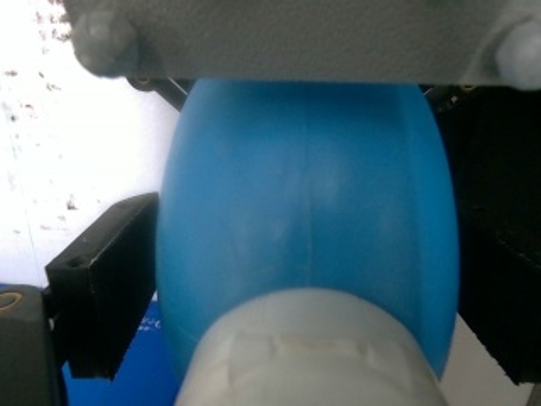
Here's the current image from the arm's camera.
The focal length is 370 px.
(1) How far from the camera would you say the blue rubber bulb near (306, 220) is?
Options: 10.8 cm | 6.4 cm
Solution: 6.4 cm
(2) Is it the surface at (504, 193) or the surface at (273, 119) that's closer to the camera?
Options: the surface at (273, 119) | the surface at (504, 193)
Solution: the surface at (273, 119)
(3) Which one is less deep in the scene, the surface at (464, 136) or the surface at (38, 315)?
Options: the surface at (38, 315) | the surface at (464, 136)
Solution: the surface at (38, 315)
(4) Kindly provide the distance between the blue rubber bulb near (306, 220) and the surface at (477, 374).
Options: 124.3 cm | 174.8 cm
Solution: 124.3 cm
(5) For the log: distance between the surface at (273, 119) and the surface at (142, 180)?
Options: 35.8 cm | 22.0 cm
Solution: 22.0 cm
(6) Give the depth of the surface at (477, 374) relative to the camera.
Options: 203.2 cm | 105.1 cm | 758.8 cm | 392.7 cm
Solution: 105.1 cm
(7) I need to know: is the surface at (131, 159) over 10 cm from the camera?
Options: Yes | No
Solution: Yes
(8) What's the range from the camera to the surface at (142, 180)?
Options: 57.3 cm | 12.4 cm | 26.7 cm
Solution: 26.7 cm
